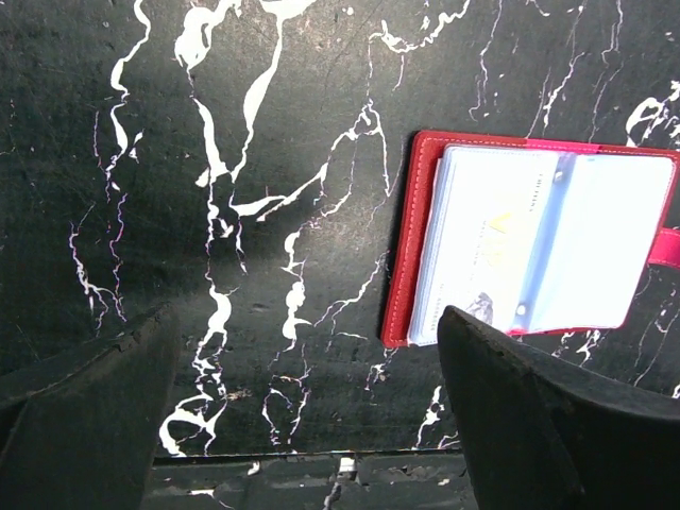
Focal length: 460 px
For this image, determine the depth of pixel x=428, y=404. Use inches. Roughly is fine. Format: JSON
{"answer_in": 10}
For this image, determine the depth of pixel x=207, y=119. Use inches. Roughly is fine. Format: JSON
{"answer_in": 7}
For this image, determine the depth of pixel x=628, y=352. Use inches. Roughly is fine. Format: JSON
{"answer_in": 12}
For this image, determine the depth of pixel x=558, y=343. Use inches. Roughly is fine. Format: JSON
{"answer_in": 11}
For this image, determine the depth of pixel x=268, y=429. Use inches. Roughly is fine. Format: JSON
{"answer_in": 9}
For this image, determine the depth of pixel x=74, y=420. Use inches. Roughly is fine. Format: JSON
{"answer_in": 3}
